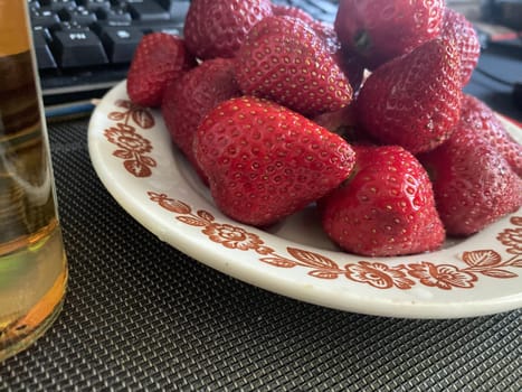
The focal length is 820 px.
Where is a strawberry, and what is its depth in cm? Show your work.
Location: (267, 159)
Opposite edges: (195, 146), (348, 175)
Size in the image = sqrt((348 - 195)^2 + (175 - 146)^2) = 156 px
True size: about 3.8 cm
Depth = focal length * true size / size in the image = 820 * 3.8 / 156 = 20.0 cm
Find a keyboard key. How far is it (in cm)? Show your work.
Location: (78, 48)
Opposite edges: (53, 43), (106, 56)
Size in the image = sqrt((106 - 53)^2 + (56 - 43)^2) = 55 px
True size: about 1.8 cm
Depth = focal length * true size / size in the image = 820 * 1.8 / 55 = 26.8 cm
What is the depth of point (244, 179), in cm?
19.9
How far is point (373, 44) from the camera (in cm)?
22.9
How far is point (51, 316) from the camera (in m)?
0.18
